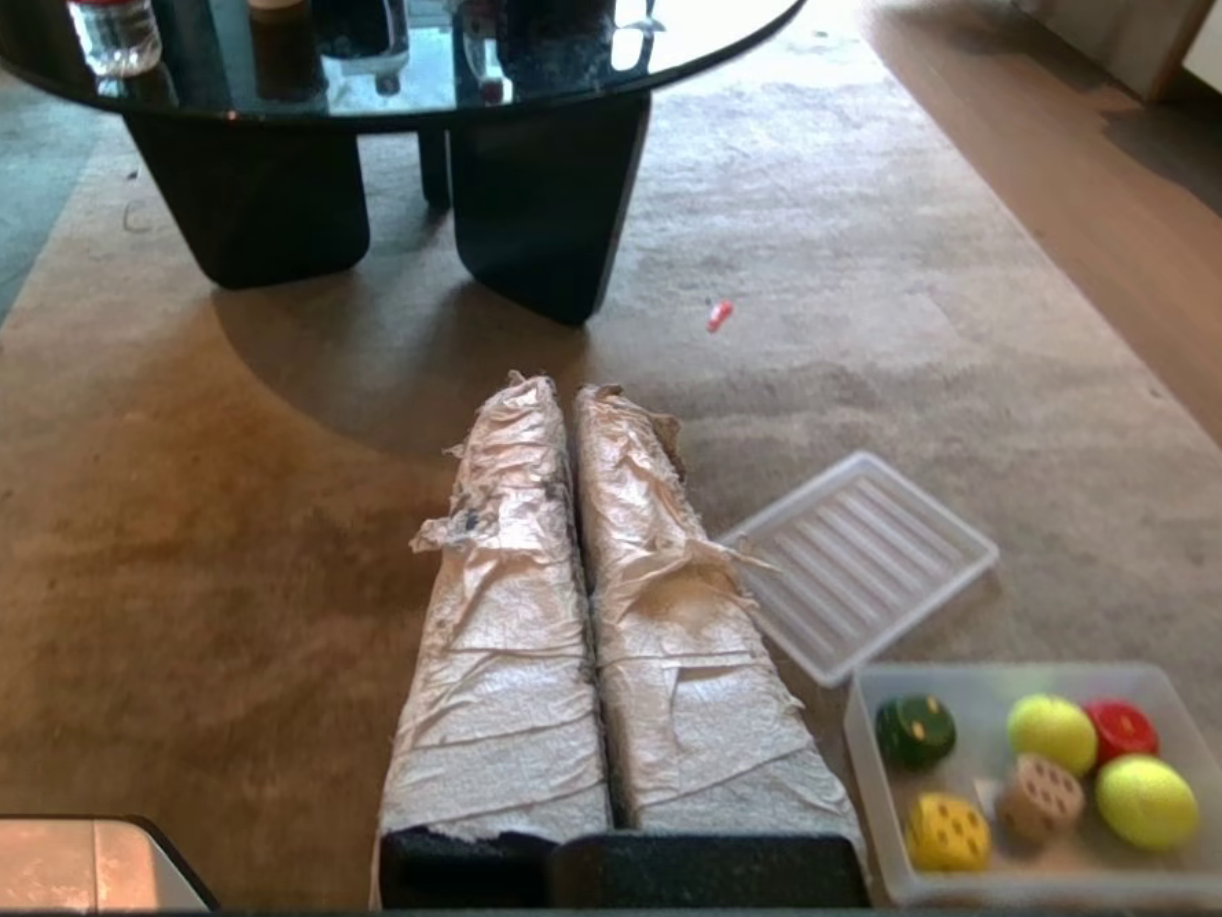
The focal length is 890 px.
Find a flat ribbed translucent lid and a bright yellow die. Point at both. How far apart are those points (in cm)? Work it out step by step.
Flat ribbed translucent lid: pixel (863, 561), depth ≈ 95.5 cm
Bright yellow die: pixel (947, 832), depth ≈ 71.4 cm
Difference in the image plane ≈ 19.7 cm
Depth difference = 95.5 − 71.4 = 24.1 cm
Straight-line distance = √(difference in the image plane² + depth difference²) = √(19.7² + 24.1²) = 31.1 cm
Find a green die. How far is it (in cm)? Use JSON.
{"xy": [913, 730], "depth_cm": 77.3}
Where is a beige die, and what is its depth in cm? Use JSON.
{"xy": [1042, 795], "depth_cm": 73.0}
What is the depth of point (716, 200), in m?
1.471
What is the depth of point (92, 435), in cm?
113.0
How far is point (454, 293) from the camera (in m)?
1.309
